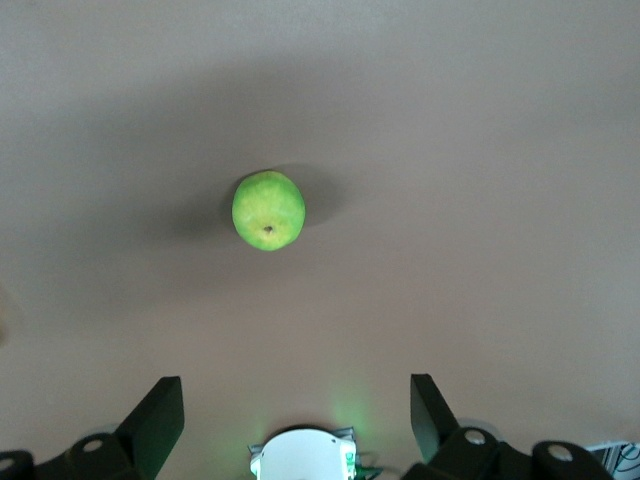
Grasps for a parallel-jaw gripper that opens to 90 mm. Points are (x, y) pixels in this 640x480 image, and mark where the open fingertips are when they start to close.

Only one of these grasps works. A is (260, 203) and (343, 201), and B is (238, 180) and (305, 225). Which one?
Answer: B

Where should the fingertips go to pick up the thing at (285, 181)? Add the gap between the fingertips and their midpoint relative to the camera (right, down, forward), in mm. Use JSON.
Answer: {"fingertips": [[226, 204], [310, 215]], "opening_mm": 90, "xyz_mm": [-57, -34, 416]}

